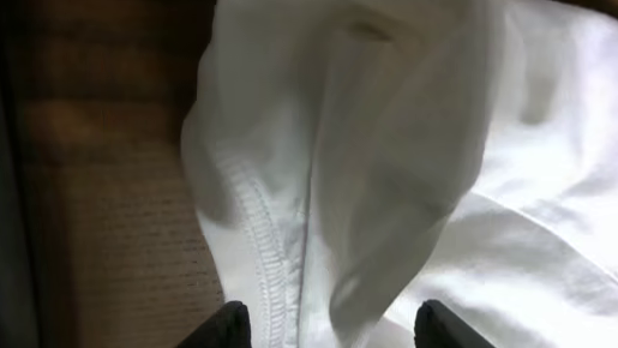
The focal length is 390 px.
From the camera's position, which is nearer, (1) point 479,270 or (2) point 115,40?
(2) point 115,40

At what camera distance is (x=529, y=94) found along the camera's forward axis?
4.55 inches

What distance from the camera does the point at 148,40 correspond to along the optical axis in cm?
11.2

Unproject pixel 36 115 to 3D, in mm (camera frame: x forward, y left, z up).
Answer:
(116, 78, 17)

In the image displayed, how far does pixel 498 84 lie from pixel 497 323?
9.2cm

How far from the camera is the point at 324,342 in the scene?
13.9 centimetres

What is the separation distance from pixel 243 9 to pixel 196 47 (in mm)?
18

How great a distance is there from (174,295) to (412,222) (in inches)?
3.39

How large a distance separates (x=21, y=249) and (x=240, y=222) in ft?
0.196

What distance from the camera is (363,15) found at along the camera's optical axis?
108mm

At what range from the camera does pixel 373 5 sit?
0.106 m

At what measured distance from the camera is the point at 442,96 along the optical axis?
0.112 meters

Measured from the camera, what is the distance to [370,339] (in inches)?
5.45

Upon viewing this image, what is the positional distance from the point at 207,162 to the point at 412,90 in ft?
0.209

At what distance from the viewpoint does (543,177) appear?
0.412 ft

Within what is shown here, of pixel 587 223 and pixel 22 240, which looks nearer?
pixel 22 240

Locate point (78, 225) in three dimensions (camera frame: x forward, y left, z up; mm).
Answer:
(128, 73, -16)

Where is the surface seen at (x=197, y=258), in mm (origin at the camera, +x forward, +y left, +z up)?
(134, 38, -29)

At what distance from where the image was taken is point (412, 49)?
0.110 meters

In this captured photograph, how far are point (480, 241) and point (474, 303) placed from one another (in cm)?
2.5

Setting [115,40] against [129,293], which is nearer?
[115,40]
